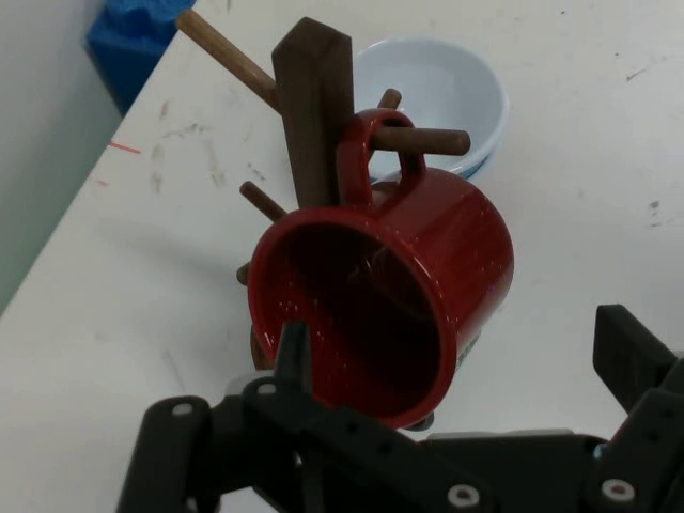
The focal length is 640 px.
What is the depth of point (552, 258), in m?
0.544
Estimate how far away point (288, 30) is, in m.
0.661
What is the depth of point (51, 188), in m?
0.787
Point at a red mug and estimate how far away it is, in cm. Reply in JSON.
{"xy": [395, 275], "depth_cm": 33.5}
